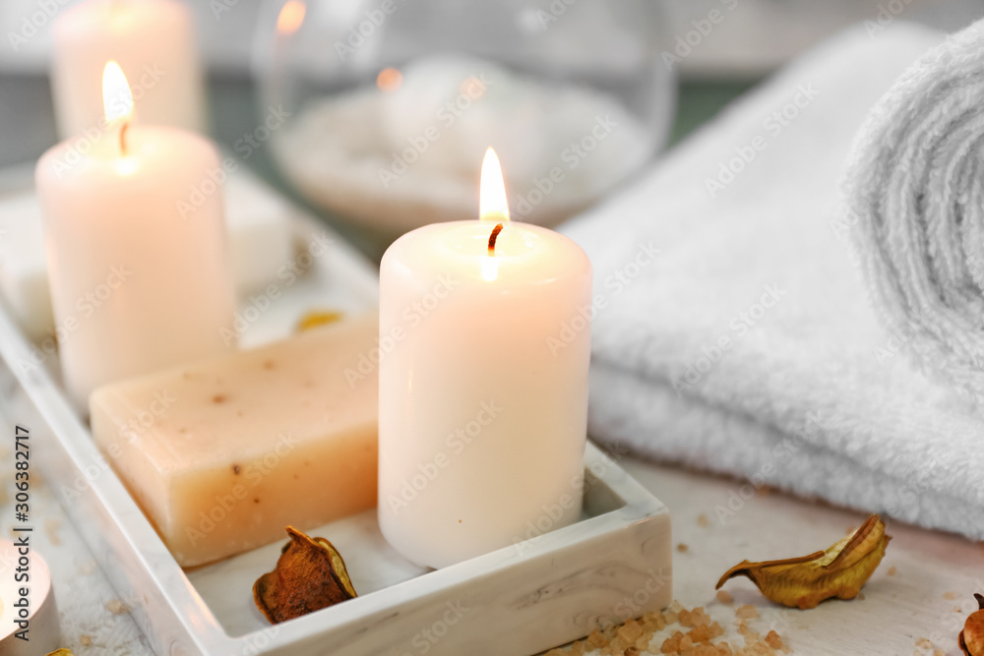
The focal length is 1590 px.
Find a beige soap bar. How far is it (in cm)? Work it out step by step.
Location: (247, 442)
Edges: (121, 477), (377, 402)
Size in the image = sqrt((377 - 121)**2 + (477 - 402)**2) = 267 px
Actual size ~ 6.7 cm
Distance = focal length * actual size / size in the image = 1590 * 6.7 / 267 = 39.9 cm
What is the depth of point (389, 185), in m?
0.53
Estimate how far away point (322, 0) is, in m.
0.56
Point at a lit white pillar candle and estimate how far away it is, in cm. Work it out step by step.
Location: (480, 384)
Edges: (465, 558), (492, 153)
Size in the image = sqrt((492 - 465)**2 + (558 - 153)**2) = 406 px
Actual size ~ 9.3 cm
Distance = focal length * actual size / size in the image = 1590 * 9.3 / 406 = 36.4 cm
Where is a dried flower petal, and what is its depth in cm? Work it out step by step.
Location: (820, 569)
Edges: (717, 587), (891, 538)
Size in the image = sqrt((891 - 717)**2 + (587 - 538)**2) = 181 px
Actual size ~ 4.4 cm
Distance = focal length * actual size / size in the image = 1590 * 4.4 / 181 = 38.7 cm
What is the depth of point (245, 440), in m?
0.39
